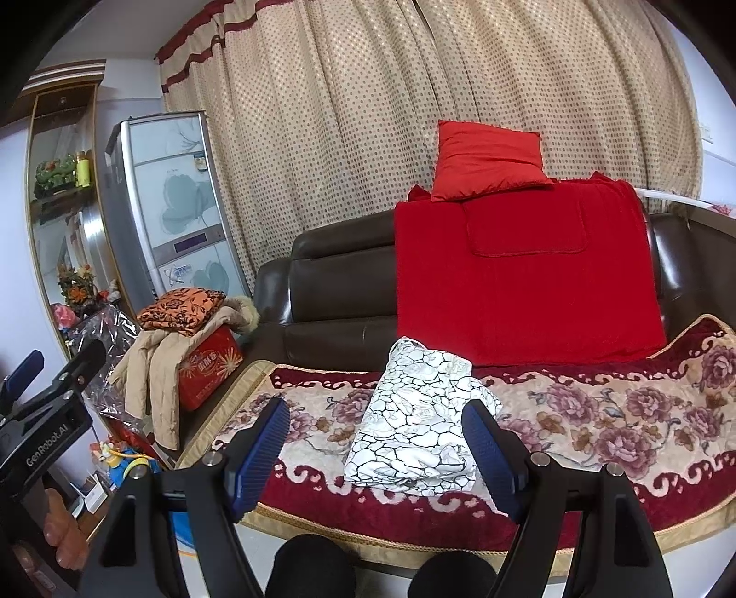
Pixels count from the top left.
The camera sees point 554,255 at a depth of sixty-four centimetres.
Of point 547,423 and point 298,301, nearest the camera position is point 547,423.
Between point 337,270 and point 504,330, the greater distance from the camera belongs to point 337,270.
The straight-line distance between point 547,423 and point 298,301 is ninety-four centimetres.
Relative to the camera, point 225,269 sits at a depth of one hundred twenty-four centimetres.
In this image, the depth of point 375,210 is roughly one hundred fourteen centimetres.
